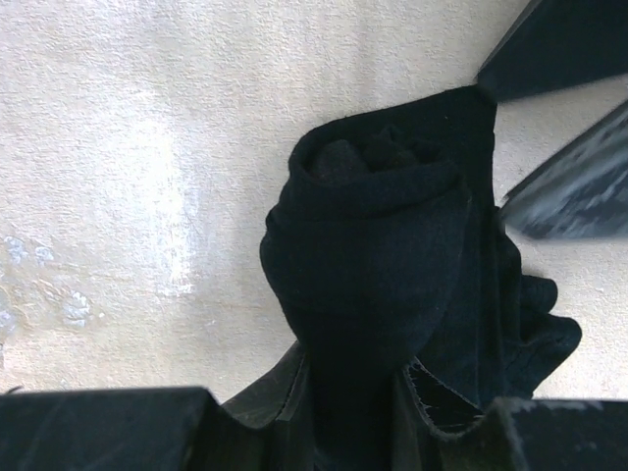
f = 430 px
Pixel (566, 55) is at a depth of 11 centimeters.
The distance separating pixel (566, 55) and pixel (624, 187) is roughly 6 centimeters.
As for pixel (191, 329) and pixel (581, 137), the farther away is pixel (191, 329).
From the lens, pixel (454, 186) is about 11 centimeters away.
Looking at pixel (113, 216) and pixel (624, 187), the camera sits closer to pixel (624, 187).
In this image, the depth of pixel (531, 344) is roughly 14 centimeters.
